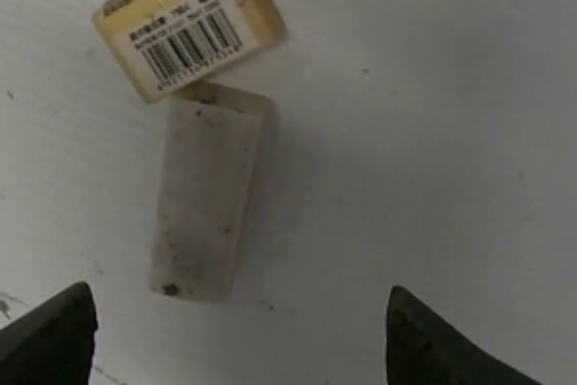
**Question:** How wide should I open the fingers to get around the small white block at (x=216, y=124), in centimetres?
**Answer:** 2.0

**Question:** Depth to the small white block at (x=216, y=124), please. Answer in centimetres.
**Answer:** 16.4

